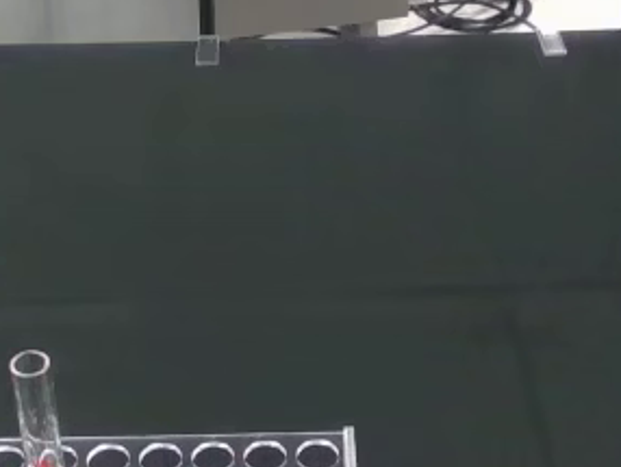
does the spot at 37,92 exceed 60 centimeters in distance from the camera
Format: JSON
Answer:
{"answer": true}
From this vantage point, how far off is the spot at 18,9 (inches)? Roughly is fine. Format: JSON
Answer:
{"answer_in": 66}
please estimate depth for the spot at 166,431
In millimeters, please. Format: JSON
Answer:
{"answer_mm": 712}
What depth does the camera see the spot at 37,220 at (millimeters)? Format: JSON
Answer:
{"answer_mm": 875}
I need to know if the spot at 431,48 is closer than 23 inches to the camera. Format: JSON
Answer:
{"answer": false}
